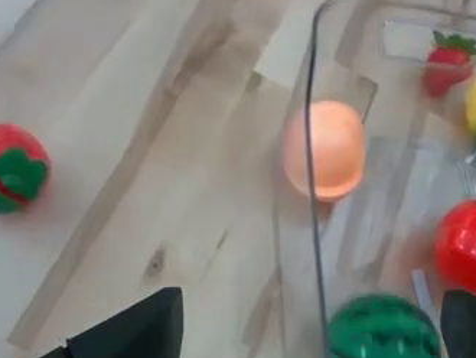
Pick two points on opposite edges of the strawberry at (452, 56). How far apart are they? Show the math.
Actual span ≈ 4.7 cm
Edges: (440, 97), (459, 35)
Span in pixels = sqrt((459 - 440)^2 + (97 - 35)^2) = 65 px
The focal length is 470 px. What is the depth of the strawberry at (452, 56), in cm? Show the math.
Distance from the camera = focal length * actual span / span in pixels = 470 * 4.7 / 65 = 34.0 cm
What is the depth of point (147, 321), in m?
0.084
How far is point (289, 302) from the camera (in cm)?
27.7
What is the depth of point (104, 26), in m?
0.308
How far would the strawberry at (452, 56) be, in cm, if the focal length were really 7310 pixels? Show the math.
Distance from the camera = focal length * actual span / span in pixels = 7310 * 4.7 / 65 = 528.6 cm
